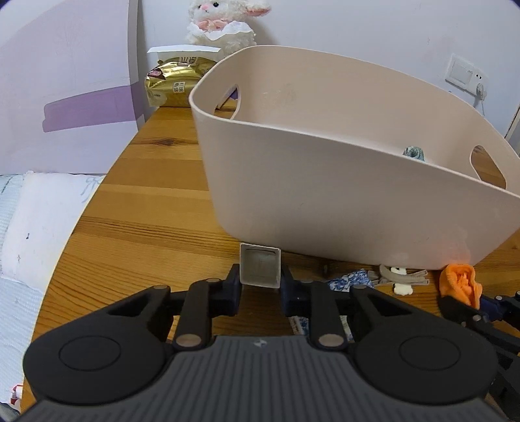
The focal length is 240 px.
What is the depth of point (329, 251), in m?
0.174
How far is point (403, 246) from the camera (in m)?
0.150
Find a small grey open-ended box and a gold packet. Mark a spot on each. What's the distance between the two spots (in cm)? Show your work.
Small grey open-ended box: pixel (260, 263), depth ≈ 13.7 cm
Gold packet: pixel (170, 82), depth ≈ 33.1 cm
Gap in the image plane ≈ 27.8 cm
Depth gap = 33.1 - 13.7 = 19.4 cm
Straight-line distance = sqrt(gap in the image plane^2 + depth gap^2) = sqrt(27.8^2 + 19.4^2) = 33.9 cm
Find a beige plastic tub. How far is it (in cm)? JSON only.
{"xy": [307, 170], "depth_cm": 11.4}
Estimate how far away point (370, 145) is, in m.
0.300
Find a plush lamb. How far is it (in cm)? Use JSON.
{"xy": [217, 24], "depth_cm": 33.6}
